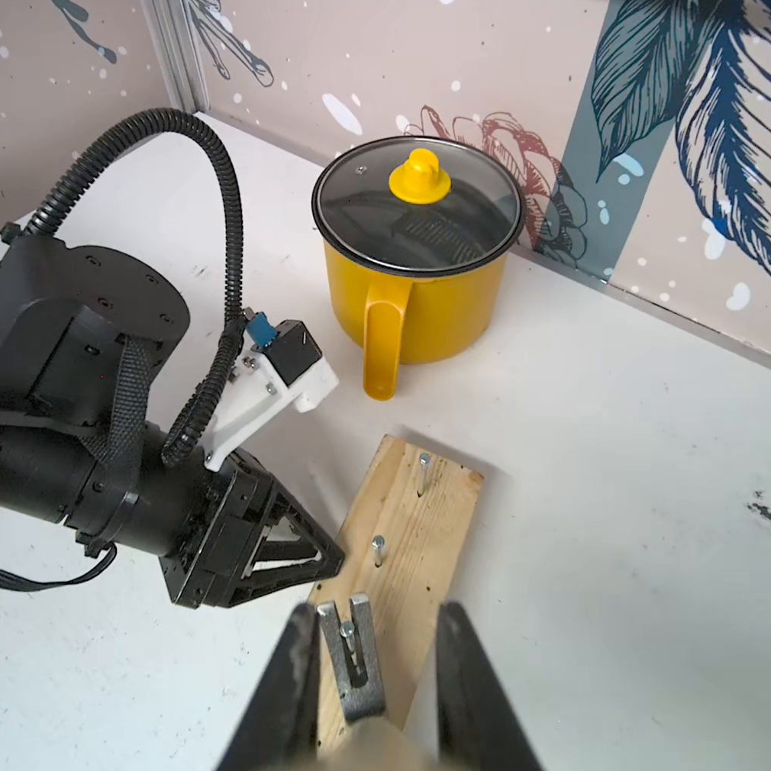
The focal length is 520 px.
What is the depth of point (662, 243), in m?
0.513
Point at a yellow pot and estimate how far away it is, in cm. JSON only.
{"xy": [415, 201], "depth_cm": 40.0}
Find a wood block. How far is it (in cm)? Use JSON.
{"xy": [415, 503], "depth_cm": 35.5}
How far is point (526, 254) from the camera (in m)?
0.592
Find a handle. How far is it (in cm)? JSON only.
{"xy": [390, 290], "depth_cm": 36.9}
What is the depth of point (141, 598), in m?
0.356
